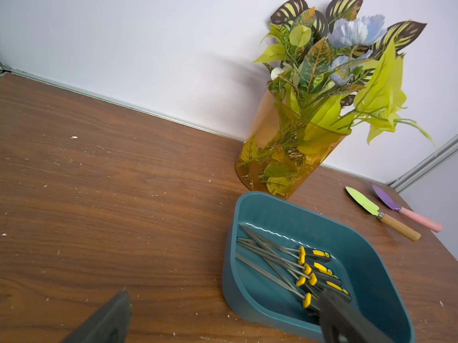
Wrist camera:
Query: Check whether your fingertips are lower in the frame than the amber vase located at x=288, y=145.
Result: Yes.
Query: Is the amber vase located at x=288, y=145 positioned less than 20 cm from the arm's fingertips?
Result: No
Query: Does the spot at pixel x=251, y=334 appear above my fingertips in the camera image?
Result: No.
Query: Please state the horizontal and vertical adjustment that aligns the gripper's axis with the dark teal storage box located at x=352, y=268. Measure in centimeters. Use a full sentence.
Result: The alignment correction needed for the dark teal storage box located at x=352, y=268 in gripper coordinates is 22.2 cm right and 17.7 cm down.
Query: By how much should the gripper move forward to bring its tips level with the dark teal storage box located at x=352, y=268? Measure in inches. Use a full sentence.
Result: Counting only the direction the gripper points, the dark teal storage box located at x=352, y=268 is ahead of the jaw tips by 6.7 in.
